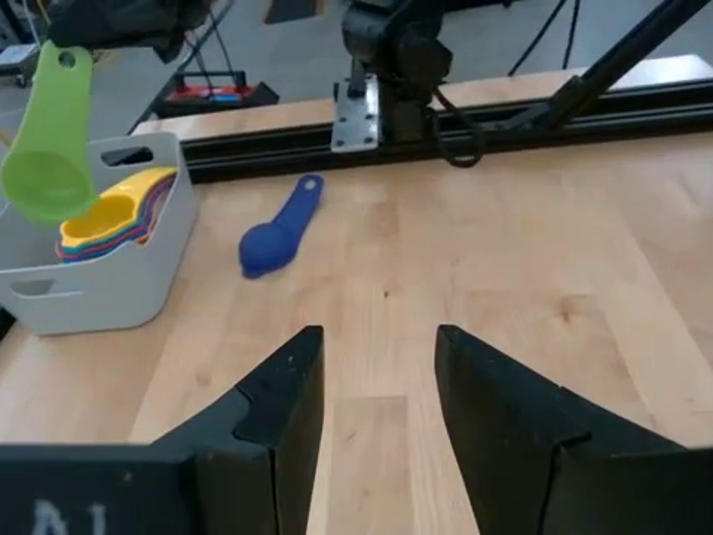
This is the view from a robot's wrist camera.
Robot, how far up or down in your own frame do you need to shift to line up with the green measuring cup at (x=51, y=149)?
Up 2.3 centimeters
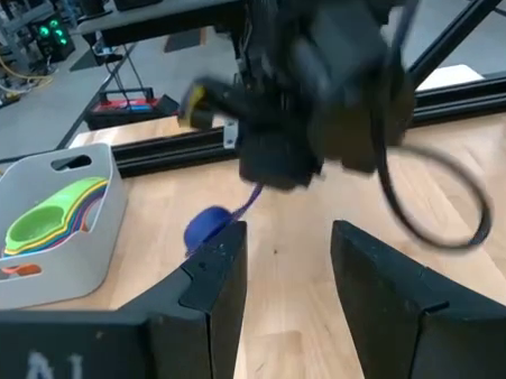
Robot, how far up or down in your own frame do you need to shift to line up with the basket at (x=79, y=268)?
Down 15.0 centimeters
